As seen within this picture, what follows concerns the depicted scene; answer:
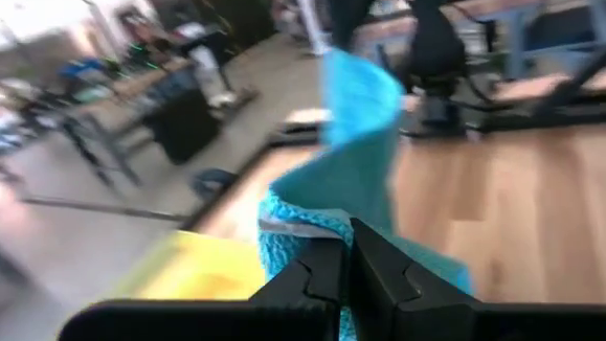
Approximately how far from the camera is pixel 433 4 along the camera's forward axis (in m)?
0.491

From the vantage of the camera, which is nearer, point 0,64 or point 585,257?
point 585,257

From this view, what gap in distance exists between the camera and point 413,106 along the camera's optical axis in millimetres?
619

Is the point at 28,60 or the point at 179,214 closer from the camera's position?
the point at 179,214

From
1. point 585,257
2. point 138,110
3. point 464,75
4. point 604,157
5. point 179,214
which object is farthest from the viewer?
point 138,110

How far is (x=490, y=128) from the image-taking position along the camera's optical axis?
1.677 feet

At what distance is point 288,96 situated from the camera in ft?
13.353

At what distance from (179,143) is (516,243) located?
3368 mm

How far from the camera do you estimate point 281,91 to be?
4.400 metres

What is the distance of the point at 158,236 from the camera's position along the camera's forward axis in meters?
2.401

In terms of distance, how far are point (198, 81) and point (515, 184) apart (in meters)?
4.024

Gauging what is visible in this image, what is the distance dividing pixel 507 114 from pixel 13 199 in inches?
215.67

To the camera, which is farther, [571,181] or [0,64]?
[0,64]

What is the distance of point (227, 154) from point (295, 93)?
4.295ft

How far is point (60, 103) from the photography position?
327.4 centimetres

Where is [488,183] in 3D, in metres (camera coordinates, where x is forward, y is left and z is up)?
(0.421, -0.236, -0.017)

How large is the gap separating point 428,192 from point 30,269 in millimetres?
3285

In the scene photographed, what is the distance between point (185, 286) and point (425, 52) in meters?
0.479

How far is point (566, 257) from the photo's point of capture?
30.0 cm

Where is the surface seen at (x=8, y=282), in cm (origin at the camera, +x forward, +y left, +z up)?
(262.8, 222.5, -85.3)

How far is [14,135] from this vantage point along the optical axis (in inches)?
148.96

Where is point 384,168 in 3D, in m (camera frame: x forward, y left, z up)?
(0.129, -0.031, 0.001)

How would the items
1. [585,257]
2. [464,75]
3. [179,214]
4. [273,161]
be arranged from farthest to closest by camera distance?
[179,214] > [273,161] > [464,75] > [585,257]
